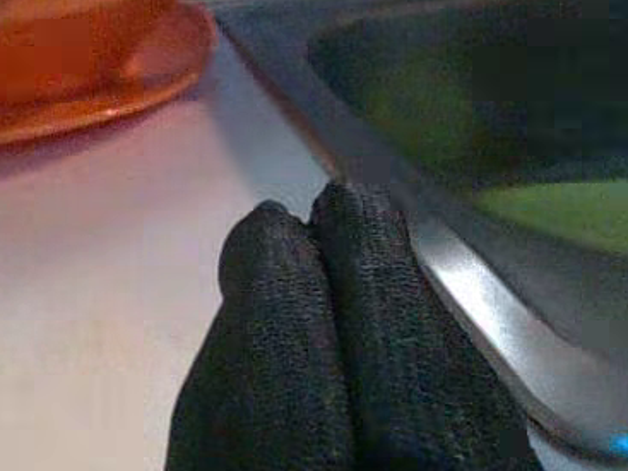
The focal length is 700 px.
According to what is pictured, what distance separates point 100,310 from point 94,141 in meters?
0.125

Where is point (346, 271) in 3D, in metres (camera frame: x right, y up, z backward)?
(0.003, -0.004, -0.076)

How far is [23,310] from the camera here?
21.0 centimetres

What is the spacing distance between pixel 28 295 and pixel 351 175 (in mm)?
130

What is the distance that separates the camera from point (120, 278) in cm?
22.4

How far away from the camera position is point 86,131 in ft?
1.045

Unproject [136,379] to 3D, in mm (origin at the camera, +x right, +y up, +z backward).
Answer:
(-48, -38, -186)

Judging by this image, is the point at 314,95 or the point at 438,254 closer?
the point at 438,254

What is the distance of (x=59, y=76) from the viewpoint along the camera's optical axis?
0.318 metres

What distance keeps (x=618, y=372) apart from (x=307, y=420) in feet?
0.487

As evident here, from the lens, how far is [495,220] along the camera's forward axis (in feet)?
0.829

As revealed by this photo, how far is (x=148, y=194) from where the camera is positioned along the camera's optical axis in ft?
0.887

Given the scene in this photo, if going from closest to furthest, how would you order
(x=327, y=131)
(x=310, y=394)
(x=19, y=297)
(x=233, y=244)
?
(x=310, y=394), (x=233, y=244), (x=19, y=297), (x=327, y=131)

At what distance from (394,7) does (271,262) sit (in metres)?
0.453

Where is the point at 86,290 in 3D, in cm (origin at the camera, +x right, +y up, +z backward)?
(-7.3, -1.7, -21.8)

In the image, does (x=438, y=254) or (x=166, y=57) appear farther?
(x=166, y=57)

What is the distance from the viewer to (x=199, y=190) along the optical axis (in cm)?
27.3

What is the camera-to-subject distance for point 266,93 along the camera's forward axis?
360mm

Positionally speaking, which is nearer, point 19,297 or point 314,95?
point 19,297

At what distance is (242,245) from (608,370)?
0.134 metres

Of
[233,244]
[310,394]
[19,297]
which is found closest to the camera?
[310,394]

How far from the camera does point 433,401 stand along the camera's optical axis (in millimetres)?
63

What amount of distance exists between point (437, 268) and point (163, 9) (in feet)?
0.638
